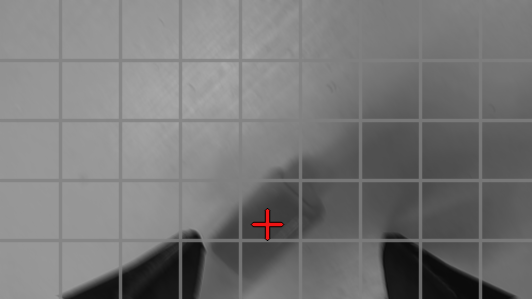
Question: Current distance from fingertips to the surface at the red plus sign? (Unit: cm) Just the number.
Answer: 1.2

